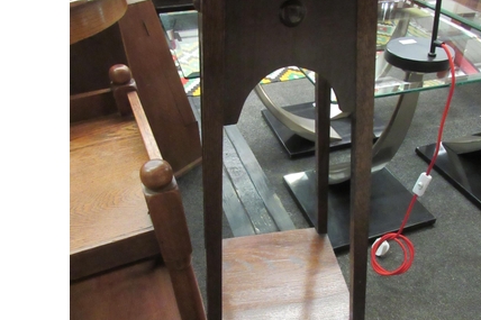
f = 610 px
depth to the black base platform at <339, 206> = 1.31 m
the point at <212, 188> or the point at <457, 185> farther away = The point at <457, 185>
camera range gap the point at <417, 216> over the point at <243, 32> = 0.62 m
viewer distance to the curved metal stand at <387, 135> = 1.25 m
